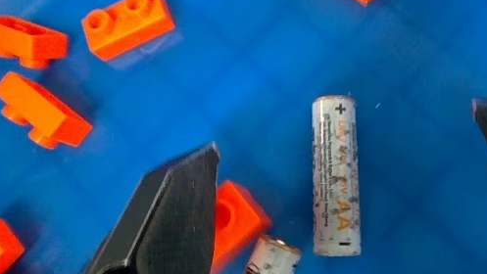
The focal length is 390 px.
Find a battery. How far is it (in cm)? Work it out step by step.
Position in the image: (334, 144)
Opposite edges: (335, 96), (337, 255)
Apparent size = sqrt((337 - 335)**2 + (255 - 96)**2) = 159 px
Real size ~ 4.9 cm
Distance from the camera = focal length * real size / apparent size = 390 * 4.9 / 159 = 12.0 cm
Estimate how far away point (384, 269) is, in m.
0.117
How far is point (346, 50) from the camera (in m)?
0.139
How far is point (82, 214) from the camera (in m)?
0.140
